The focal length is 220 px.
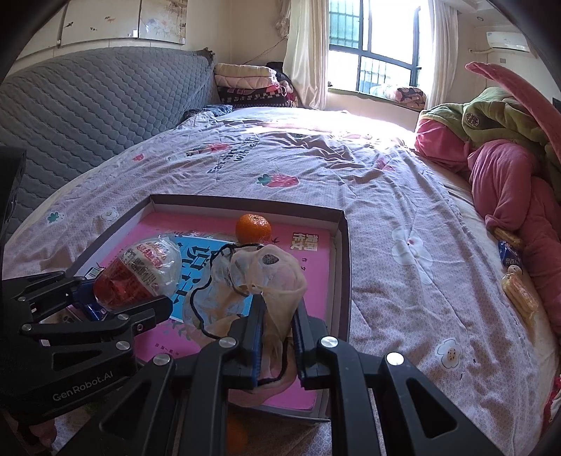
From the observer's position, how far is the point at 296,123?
2.499ft

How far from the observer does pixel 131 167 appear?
463 mm

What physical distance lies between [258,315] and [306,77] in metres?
2.649

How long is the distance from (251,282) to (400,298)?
0.524ft

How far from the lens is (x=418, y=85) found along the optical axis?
2.059 m

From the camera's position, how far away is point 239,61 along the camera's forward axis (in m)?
1.828

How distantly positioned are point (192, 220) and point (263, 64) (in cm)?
265.5

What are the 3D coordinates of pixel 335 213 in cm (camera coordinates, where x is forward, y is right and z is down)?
(25.6, 7.0, -4.0)

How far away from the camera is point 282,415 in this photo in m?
0.089

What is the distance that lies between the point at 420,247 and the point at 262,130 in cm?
63.7

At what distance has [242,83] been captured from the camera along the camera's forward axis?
55.30 inches

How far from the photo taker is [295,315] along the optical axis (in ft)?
0.321

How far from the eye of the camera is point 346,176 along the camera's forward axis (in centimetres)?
40.6

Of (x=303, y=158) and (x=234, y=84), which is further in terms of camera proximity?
(x=234, y=84)

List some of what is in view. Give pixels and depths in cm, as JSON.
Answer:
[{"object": "black drawstring", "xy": [199, 316], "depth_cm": 12.0}]

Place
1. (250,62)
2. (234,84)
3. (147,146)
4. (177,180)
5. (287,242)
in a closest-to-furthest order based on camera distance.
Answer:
1. (287,242)
2. (177,180)
3. (147,146)
4. (234,84)
5. (250,62)

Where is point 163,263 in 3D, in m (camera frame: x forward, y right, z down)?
(0.135, -0.081, 0.012)

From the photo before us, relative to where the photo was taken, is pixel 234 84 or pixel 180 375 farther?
pixel 234 84
